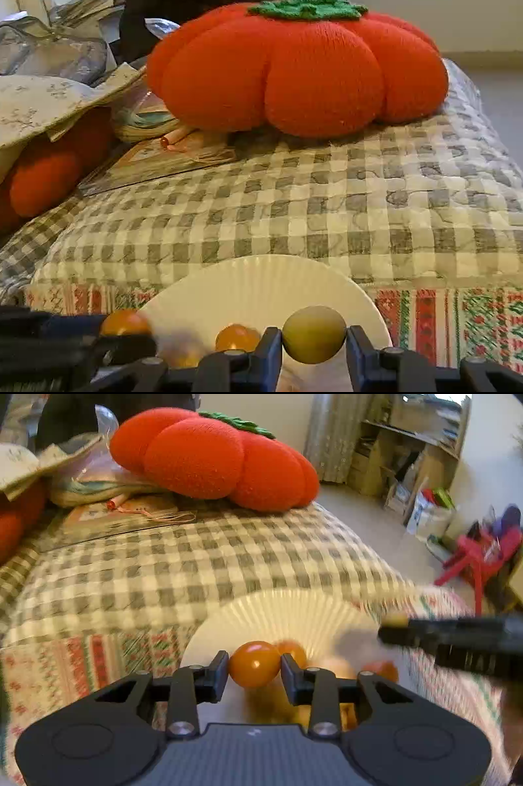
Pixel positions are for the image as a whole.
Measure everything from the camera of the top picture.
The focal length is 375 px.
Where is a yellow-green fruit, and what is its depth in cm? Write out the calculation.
Pixel: (315, 334)
Edges: (282, 335), (346, 335)
Size in the image = 346 - 282 = 64 px
Physical size ≈ 2.2 cm
Depth = focal length · physical size / size in the image = 375 · 2.2 / 64 = 12.9 cm
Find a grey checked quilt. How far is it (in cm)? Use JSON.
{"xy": [316, 195], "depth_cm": 27.6}
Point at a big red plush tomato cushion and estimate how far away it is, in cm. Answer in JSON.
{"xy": [296, 69], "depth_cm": 28.9}
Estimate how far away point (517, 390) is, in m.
0.073
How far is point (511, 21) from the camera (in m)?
1.424
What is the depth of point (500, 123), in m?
1.415
